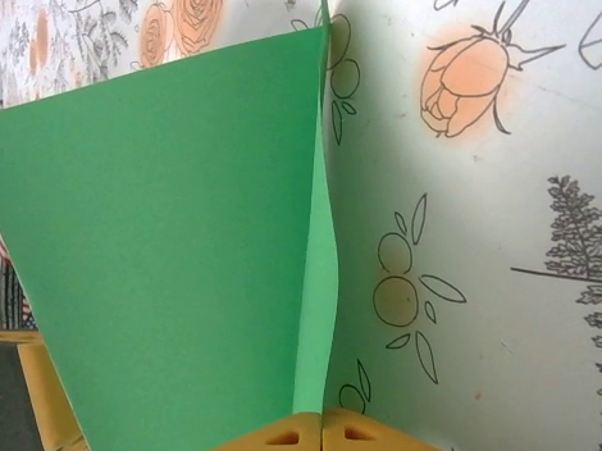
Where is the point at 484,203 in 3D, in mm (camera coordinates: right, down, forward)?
(32, -4, 87)

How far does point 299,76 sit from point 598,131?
59mm

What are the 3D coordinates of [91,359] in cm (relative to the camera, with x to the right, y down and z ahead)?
(-5.0, 3.2, 12.0)

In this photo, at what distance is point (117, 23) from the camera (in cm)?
24.3

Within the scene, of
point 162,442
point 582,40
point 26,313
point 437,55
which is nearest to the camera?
point 582,40

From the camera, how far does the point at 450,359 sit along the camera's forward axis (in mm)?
94

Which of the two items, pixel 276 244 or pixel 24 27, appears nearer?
pixel 276 244

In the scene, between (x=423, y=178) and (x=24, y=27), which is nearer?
(x=423, y=178)

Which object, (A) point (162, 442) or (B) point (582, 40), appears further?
(A) point (162, 442)

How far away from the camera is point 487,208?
0.087m

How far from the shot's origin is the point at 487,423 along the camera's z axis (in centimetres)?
8.8

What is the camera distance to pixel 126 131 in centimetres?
11.0

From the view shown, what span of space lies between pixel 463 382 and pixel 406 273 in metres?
0.024

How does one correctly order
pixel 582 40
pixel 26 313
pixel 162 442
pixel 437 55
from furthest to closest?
1. pixel 26 313
2. pixel 162 442
3. pixel 437 55
4. pixel 582 40

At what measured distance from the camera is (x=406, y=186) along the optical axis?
4.01 inches

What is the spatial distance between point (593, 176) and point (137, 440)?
11.3cm

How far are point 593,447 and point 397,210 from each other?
0.177ft

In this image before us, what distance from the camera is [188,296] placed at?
11.2 cm

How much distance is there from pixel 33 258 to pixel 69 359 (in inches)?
1.02

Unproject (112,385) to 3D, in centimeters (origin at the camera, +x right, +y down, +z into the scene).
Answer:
(-4.5, 3.8, 12.0)

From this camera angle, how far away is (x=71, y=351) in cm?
12.2

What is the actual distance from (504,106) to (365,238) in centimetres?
4.1

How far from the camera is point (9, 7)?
1.621 feet
